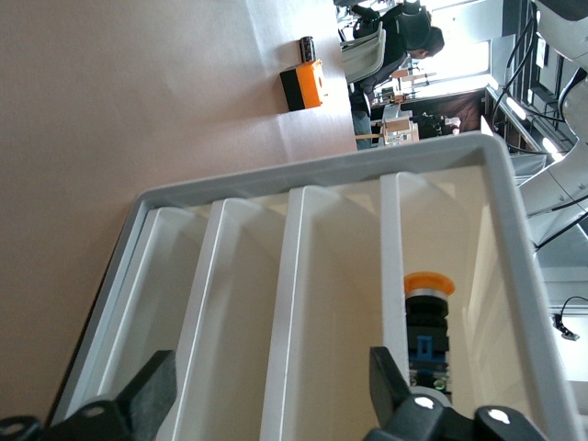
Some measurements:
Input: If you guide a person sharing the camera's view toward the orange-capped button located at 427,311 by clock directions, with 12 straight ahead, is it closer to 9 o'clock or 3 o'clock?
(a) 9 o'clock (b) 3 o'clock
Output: b
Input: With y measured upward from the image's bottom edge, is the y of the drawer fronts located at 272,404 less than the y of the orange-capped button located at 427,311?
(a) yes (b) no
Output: a
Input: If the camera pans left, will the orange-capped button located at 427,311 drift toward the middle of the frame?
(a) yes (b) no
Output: b
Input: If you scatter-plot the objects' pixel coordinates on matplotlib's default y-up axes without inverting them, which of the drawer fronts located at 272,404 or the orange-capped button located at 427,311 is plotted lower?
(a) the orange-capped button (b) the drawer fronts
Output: a
